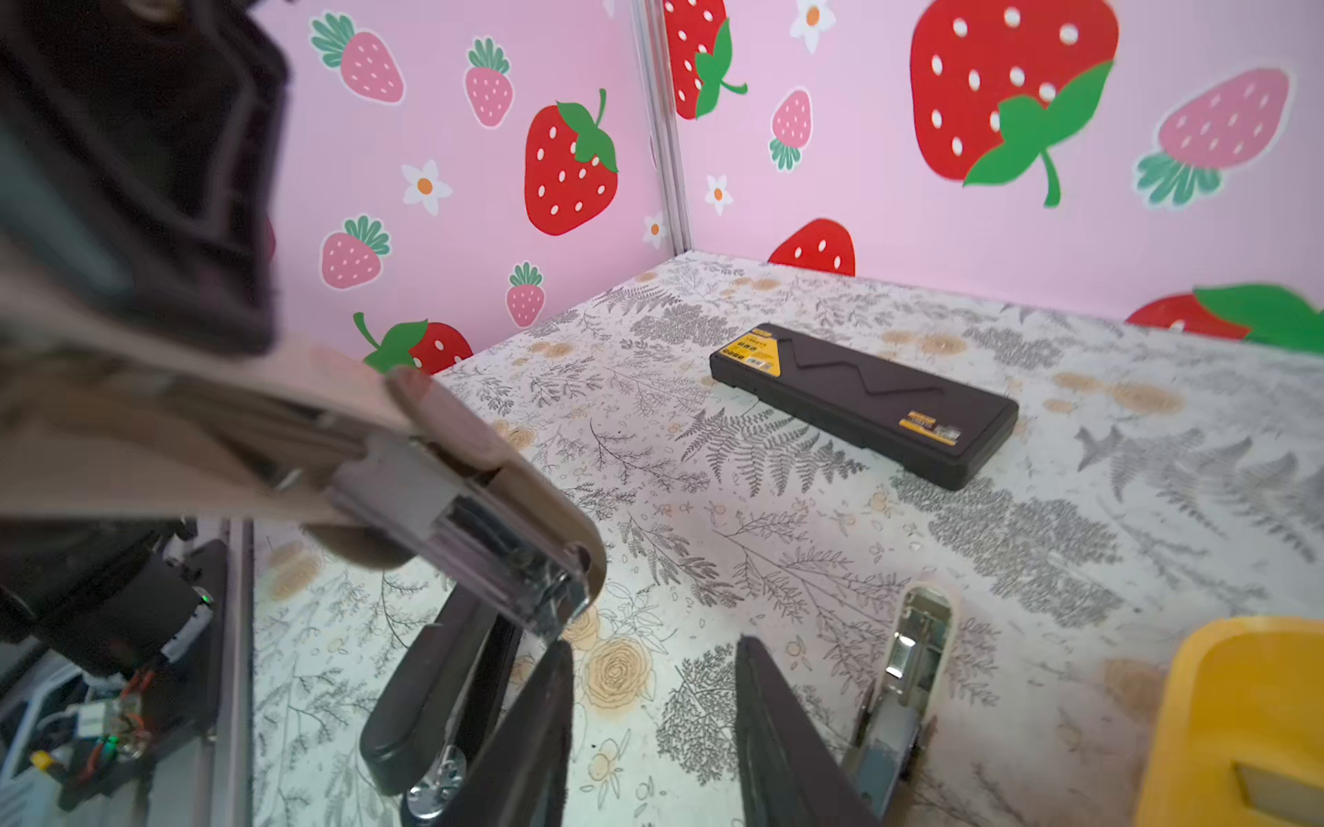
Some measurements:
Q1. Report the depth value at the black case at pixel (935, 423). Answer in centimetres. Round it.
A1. 33 cm.

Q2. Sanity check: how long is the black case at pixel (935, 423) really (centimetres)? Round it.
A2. It comes to about 25 cm.

